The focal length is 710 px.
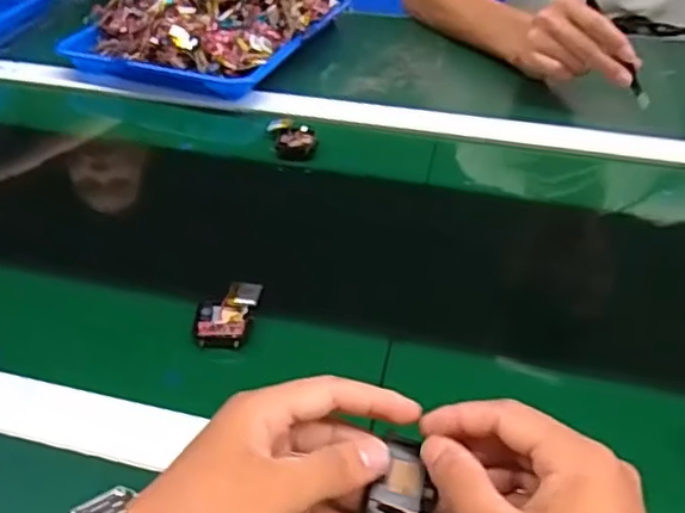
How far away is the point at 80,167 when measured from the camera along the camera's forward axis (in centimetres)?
134.6

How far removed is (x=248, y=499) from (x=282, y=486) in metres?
0.01

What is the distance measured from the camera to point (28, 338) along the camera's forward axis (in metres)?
0.64

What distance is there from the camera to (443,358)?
103.7cm

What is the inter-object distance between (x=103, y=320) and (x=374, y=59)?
426 mm

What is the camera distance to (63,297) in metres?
0.67

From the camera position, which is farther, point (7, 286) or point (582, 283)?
point (582, 283)

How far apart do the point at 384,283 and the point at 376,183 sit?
19.6cm

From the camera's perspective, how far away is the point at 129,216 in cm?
137.2

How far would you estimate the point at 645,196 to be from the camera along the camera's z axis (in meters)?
1.09

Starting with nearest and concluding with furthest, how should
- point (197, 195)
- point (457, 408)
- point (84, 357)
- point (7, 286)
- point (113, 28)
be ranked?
1. point (457, 408)
2. point (7, 286)
3. point (84, 357)
4. point (113, 28)
5. point (197, 195)

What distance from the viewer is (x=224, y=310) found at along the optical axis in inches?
18.77

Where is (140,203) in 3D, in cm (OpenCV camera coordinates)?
(-39.3, -10.3, 136.4)

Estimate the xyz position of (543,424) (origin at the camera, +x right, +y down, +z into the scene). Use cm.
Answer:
(8.5, 7.1, 30.9)

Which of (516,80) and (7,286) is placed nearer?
(7,286)

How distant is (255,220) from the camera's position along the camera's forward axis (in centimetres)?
138.3

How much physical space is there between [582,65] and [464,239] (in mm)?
635

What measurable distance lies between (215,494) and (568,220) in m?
0.90

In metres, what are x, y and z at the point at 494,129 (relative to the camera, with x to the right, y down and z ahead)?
(0.154, -0.129, 0.751)

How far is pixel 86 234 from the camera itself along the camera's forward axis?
4.934 ft

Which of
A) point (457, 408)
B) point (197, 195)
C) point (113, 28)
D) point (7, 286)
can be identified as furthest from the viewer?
point (197, 195)

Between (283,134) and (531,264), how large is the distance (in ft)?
1.94
